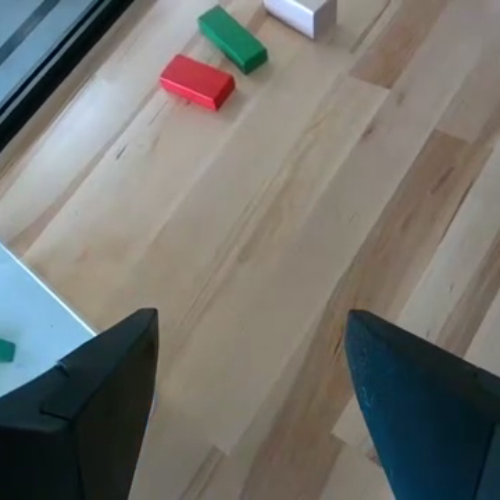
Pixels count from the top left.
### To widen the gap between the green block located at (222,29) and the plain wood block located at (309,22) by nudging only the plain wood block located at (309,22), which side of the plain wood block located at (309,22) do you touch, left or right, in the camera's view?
left

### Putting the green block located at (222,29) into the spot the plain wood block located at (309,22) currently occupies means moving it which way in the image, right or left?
right

